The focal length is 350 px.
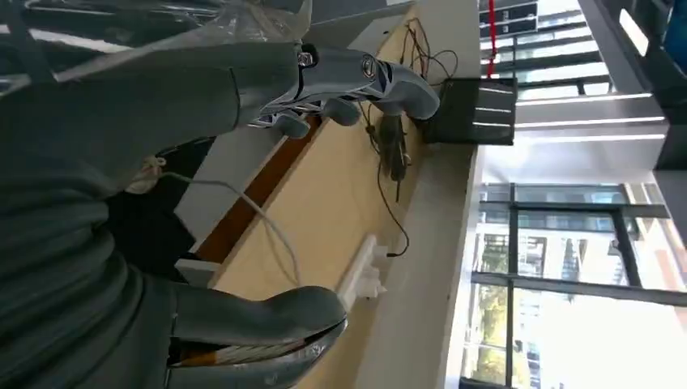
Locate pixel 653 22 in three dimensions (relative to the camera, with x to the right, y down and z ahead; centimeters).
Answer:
(338.2, -194.2, 383.0)

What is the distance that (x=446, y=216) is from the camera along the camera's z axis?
1150mm

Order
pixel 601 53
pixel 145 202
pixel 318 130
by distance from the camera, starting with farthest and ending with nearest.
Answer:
pixel 601 53, pixel 145 202, pixel 318 130

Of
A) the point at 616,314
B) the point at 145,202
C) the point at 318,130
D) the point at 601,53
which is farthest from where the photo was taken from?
the point at 601,53

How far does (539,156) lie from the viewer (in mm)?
4430

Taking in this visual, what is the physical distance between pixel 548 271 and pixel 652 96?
2.447 metres

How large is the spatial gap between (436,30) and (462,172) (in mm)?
527

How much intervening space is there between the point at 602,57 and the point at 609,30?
62.8cm

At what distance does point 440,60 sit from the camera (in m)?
1.320

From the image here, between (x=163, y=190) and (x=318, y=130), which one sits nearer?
(x=318, y=130)

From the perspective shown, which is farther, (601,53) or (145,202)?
(601,53)

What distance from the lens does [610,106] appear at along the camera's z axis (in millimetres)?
4236

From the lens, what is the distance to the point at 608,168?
428.1 cm

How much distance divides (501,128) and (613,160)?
4073 millimetres

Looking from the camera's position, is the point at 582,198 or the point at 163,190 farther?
the point at 582,198

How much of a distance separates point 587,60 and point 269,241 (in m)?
6.713

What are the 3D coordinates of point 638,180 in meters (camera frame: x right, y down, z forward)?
(3.618, -0.202, 4.294)

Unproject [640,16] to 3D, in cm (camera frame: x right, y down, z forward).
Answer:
(327.3, -202.7, 386.8)

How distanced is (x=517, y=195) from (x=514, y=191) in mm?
79

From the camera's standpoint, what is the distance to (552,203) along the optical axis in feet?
15.509

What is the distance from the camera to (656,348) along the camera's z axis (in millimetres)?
3333

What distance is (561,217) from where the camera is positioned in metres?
4.612

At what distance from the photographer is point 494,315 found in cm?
406.6
